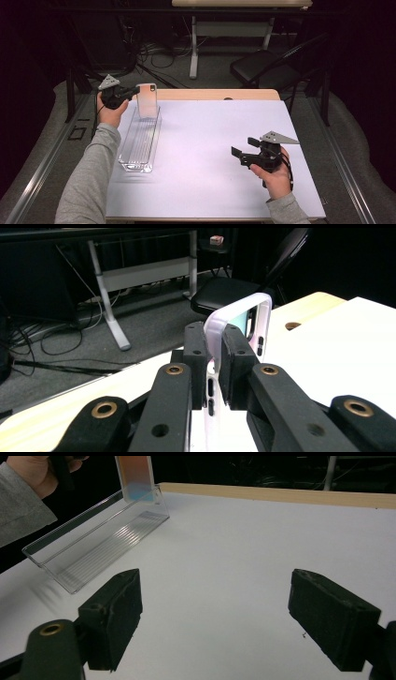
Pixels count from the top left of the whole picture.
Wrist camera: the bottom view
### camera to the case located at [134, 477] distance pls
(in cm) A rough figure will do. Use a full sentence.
The case located at [134, 477] sits 41 cm from the camera.

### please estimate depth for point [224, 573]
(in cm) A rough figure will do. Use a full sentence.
The distance between the lens and point [224, 573] is 29 cm.

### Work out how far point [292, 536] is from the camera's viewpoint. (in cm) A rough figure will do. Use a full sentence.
Relative to the camera, point [292, 536] sits at a depth of 31 cm.

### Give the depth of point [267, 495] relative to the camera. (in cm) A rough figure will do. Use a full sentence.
The camera depth at point [267, 495] is 46 cm.

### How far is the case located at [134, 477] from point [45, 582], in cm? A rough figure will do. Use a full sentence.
The distance from the case located at [134, 477] to point [45, 582] is 27 cm.

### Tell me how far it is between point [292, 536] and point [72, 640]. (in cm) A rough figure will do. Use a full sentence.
Point [292, 536] and point [72, 640] sit about 32 cm from each other.

